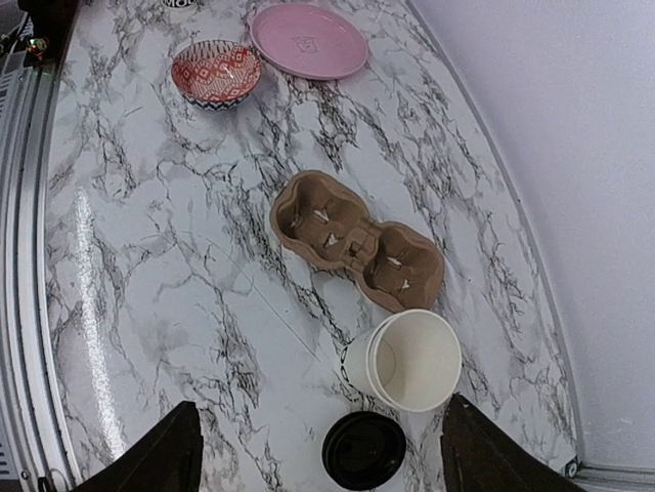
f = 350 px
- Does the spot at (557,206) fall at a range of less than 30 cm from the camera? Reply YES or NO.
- NO
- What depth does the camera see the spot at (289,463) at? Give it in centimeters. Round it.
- The depth is 33 cm.
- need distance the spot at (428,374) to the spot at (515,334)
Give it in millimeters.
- About 243 mm apart.
